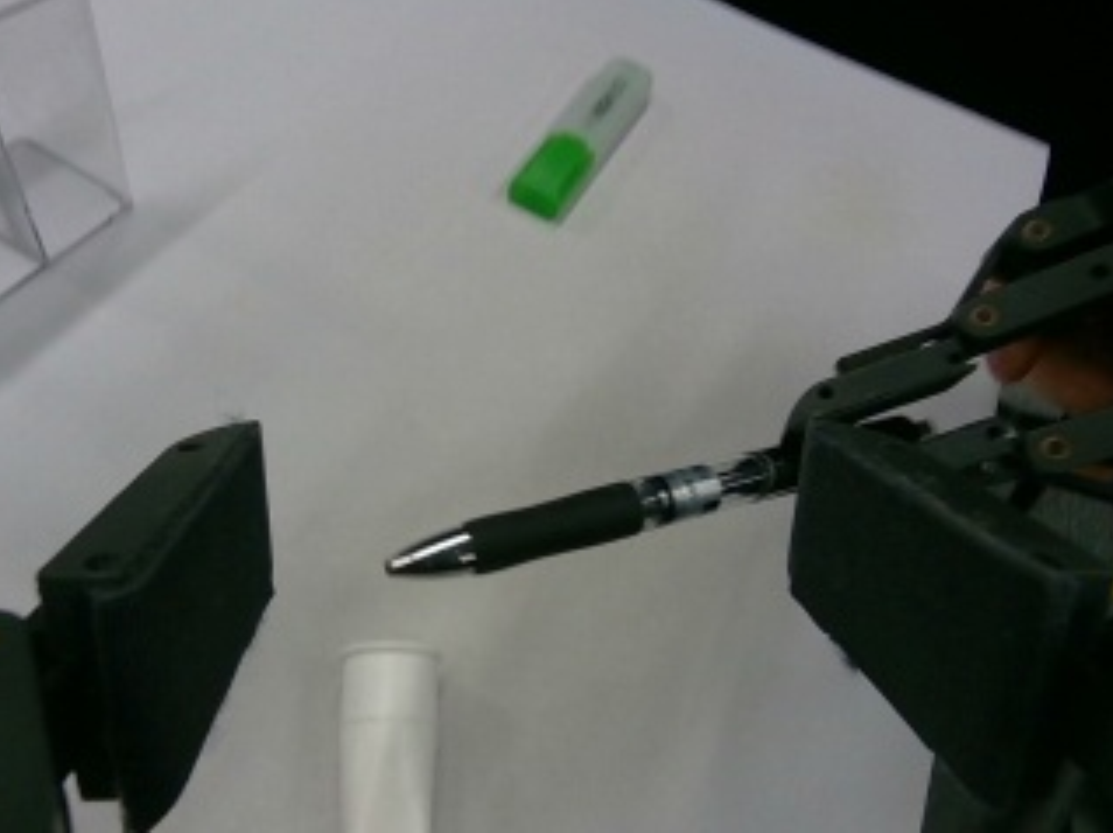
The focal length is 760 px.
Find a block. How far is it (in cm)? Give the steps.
Position in the image: (390, 743)
Endpoints: (341, 736), (435, 736)
Size in the image = 435 − 341 = 94 px
True size ≈ 2.2 cm
Depth = focal length × true size / size in the image = 760 × 2.2 / 94 = 17.8 cm
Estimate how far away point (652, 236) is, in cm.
32.8
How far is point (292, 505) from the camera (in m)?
0.229
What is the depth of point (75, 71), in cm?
22.6
